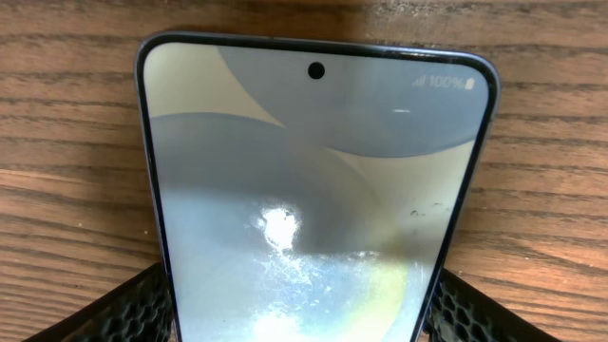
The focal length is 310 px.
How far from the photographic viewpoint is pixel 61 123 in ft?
0.249

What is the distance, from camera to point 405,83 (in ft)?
0.214

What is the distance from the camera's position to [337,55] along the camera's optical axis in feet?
0.209

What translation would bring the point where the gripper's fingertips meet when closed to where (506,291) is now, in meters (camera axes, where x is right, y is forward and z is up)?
(0.065, 0.001, -0.004)

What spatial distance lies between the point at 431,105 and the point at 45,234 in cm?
11.2

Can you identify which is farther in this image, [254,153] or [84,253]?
[84,253]

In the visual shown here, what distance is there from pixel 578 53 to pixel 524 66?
0.011 m

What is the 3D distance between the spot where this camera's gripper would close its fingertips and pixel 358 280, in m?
0.019

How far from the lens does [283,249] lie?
82 millimetres

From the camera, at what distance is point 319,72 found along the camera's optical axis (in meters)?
0.065

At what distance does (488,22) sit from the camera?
65 millimetres

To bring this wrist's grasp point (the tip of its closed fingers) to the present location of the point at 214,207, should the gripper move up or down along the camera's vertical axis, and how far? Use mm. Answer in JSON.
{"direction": "up", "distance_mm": 25}

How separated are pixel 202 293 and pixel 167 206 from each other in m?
0.029

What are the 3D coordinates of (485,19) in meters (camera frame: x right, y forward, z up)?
(0.038, 0.064, 0.032)

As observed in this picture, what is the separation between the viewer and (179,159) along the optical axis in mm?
73

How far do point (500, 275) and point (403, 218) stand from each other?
4.3 centimetres

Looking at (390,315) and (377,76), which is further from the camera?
(390,315)

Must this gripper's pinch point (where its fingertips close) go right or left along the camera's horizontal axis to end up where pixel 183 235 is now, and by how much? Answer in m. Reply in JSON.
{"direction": "left", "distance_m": 0.031}

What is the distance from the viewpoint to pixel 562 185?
0.264 feet

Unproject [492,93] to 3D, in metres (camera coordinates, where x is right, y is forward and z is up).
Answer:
(0.043, 0.070, 0.018)

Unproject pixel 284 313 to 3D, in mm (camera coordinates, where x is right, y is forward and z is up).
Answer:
(-6, 90, -42)

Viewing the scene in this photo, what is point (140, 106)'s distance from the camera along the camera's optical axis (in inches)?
2.84

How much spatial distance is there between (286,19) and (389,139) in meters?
0.034
